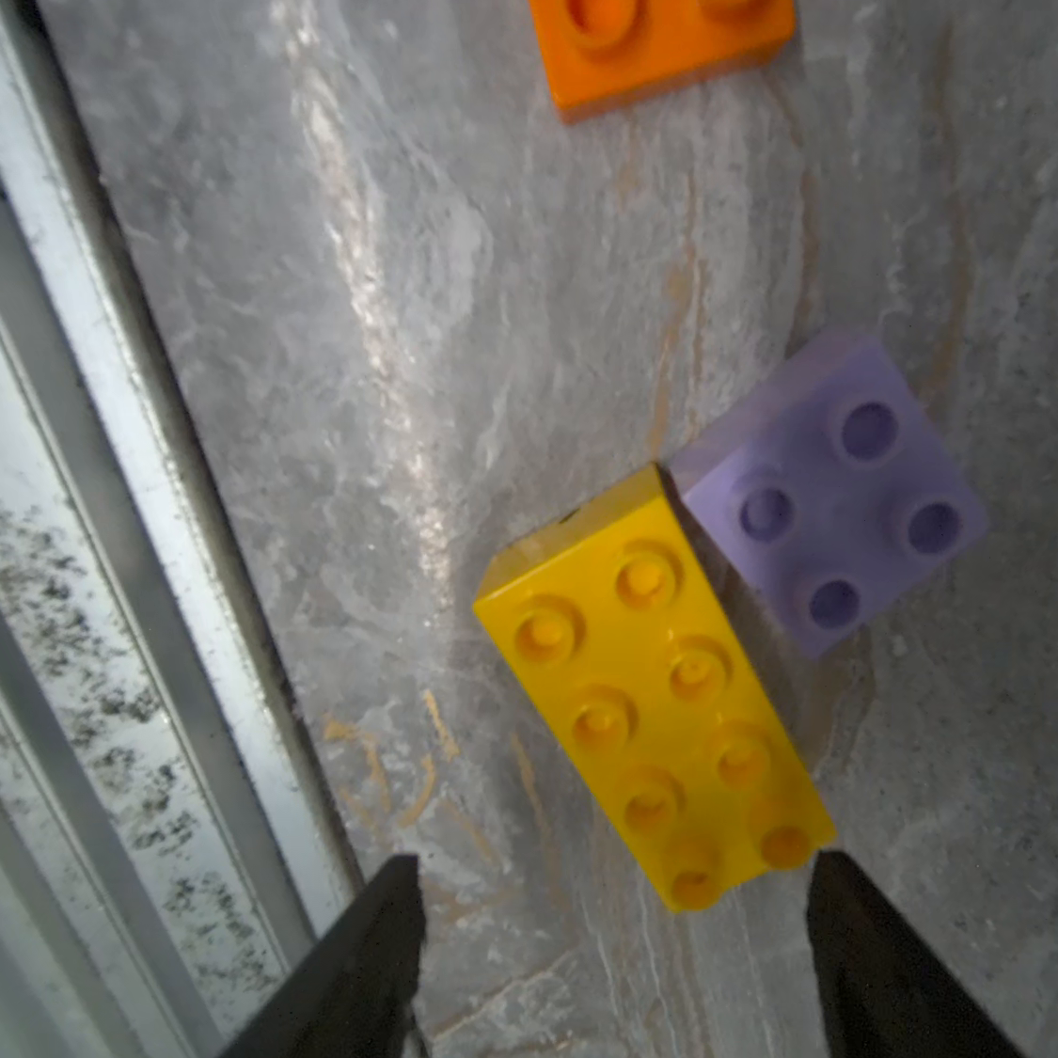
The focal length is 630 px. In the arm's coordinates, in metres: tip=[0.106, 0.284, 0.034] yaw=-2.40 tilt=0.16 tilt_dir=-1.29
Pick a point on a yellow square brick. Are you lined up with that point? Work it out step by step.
Yellow square brick: pixel (597, 608)
Going straight down, the gripper lands at: (624, 849)
Error right in the picture ≈ -0.003 m
Error up in the picture ≈ 0.039 m
Picture right, in the arm's axes = (cos(yaw), sin(yaw)) = (cos(-2.40), sin(-2.40)) = (-0.737, -0.675)
Picture up, in the arm's axes = (-sin(yaw), cos(yaw)) = (0.675, -0.737)
Move = error right × picture right + error up × picture up = -0.003 × (-0.737, -0.675) + 0.039 × (0.675, -0.737) = (0.029, -0.027) m
New position = tip + move = (0.106, 0.284) + (0.029, -0.027) = (0.135, 0.257) m
Distance to move = √(0.029² + (-0.027)²) = 0.040 m
Lined up (within 0.02 m)? 0.040 ≥ 0.02, so no
